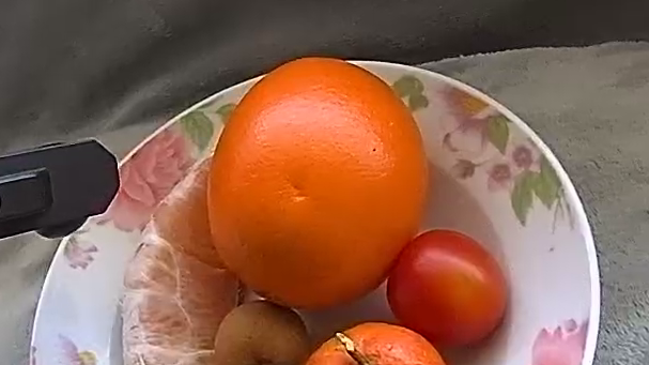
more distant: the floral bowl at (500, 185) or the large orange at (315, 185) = floral bowl
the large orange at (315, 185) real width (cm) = 6.2
